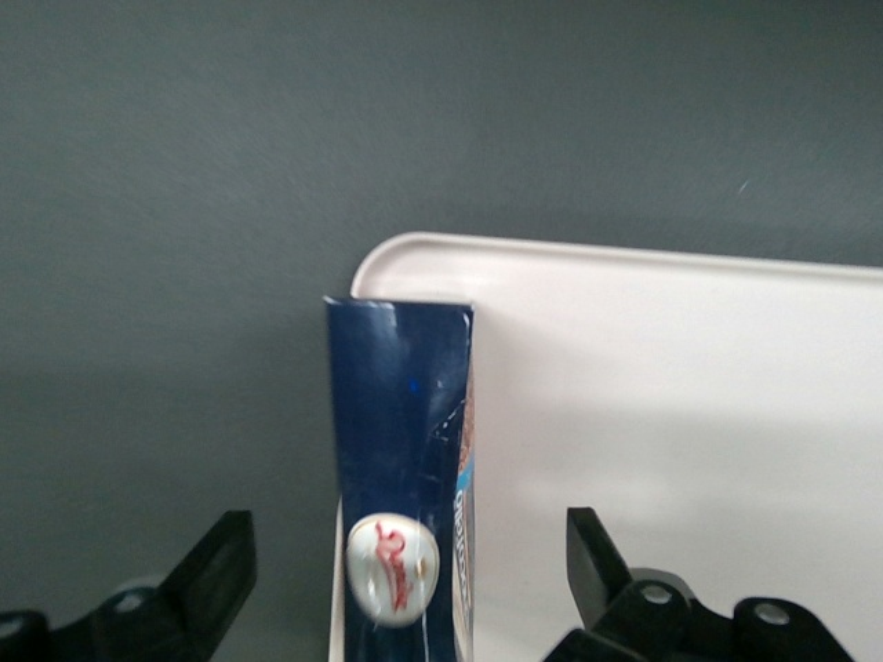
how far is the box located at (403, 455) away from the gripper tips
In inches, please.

I'd put it at 0.6 in.

